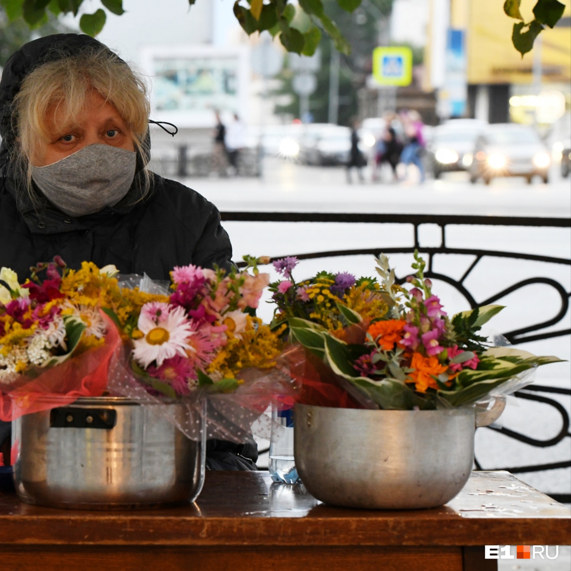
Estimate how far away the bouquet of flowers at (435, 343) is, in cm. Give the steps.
Edges: (287, 319), (560, 359)
Real span ~ 34.0 cm
Span in the image = sqrt((560 - 287)**2 + (359 - 319)**2) = 276 px
Focal length ~ 3110 px
Depth = focal length * real span / span in the image = 3110 * 34.0 / 276 = 383.1 cm
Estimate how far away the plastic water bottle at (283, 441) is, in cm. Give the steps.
Edges: (278, 410), (285, 482)
Real span ~ 9.6 cm
Span in the image = sqrt((285 - 278)**2 + (482 - 410)**2) = 72 px
Depth = focal length * real span / span in the image = 3110 * 9.6 / 72 = 414.7 cm
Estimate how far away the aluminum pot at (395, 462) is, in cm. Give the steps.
Edges: (294, 455), (473, 458)
Real span ~ 22.0 cm
Span in the image = sqrt((473 - 294)**2 + (458 - 455)**2) = 179 px
Depth = focal length * real span / span in the image = 3110 * 22.0 / 179 = 382.2 cm
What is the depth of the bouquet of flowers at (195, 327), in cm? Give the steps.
Edges: (130, 342), (280, 342)
Real span ~ 18.4 cm
Span in the image = 280 - 130 = 150 px
Depth = focal length * real span / span in the image = 3110 * 18.4 / 150 = 381.5 cm
